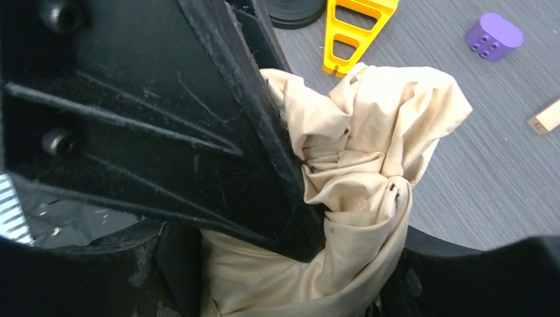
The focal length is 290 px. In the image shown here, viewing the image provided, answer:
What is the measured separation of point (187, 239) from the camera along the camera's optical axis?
0.319 feet

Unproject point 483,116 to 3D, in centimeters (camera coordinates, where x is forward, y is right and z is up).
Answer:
(37.7, 26.9, 5.7)

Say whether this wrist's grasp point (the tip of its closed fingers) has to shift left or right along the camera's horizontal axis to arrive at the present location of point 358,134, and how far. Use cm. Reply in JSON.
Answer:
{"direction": "right", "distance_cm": 2.4}

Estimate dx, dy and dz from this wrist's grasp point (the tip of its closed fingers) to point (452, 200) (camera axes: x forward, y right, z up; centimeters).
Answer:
(19.0, 20.8, -3.2)

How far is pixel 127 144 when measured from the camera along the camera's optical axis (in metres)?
0.065

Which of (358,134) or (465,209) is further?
(465,209)

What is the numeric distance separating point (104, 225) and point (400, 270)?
31.9 cm

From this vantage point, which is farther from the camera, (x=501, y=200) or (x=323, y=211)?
(x=501, y=200)

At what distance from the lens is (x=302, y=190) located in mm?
72

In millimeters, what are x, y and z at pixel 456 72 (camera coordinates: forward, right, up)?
(395, 244, 122)

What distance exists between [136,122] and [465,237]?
0.374m

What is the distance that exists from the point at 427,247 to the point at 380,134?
31 mm

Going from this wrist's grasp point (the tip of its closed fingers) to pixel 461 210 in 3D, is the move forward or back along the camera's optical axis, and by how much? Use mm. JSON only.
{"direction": "forward", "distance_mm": 187}

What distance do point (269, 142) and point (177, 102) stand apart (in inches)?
0.86

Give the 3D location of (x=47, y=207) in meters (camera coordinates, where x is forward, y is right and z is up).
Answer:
(0.298, -0.248, -0.051)

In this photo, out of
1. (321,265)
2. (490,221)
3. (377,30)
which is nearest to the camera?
(321,265)

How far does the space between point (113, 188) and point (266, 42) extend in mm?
59

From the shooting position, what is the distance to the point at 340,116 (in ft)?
0.225

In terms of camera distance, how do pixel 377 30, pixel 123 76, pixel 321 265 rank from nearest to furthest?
pixel 123 76
pixel 321 265
pixel 377 30

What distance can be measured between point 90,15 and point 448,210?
14.79 inches

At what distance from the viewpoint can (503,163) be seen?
359 millimetres

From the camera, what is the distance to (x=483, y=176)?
1.154 feet

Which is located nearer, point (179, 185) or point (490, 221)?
point (179, 185)

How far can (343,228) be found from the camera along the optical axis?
0.247 feet

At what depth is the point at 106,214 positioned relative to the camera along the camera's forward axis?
302 mm

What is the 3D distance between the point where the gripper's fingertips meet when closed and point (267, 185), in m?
0.080

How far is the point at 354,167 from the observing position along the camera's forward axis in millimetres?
75
